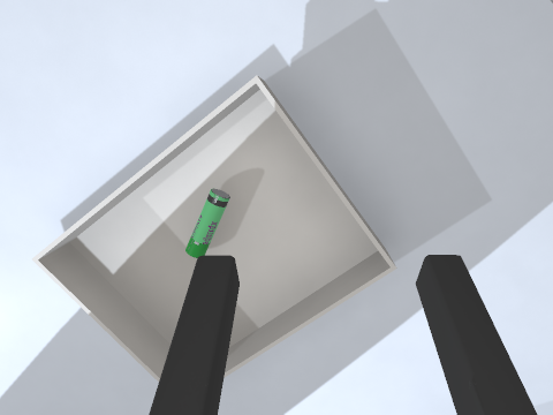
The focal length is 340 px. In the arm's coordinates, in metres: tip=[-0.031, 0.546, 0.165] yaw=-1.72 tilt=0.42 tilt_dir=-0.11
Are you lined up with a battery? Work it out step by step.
Battery: at (207, 223)
Going straight down, the gripper lands at: (318, 192)
Offset right in the image ≈ -0.076 m
Offset up in the image ≈ -0.019 m
Image right, in the arm's axes = (cos(yaw), sin(yaw)) = (cos(-1.72), sin(-1.72)) = (-0.149, -0.989)
Image up, in the arm's axes = (-sin(yaw), cos(yaw)) = (0.989, -0.149)
Move = offset right × image right + offset up × image up = -0.076 × (-0.149, -0.989) + (-0.019) × (0.989, -0.149) = (-0.007, 0.078) m
Target = tip + move = (-0.031, 0.546) + (-0.007, 0.078) = (-0.038, 0.624) m
Distance to move = √((-0.007)² + 0.078²) = 0.078 m
Lined up (within 0.02 m)? 0.078 ≥ 0.02, so no
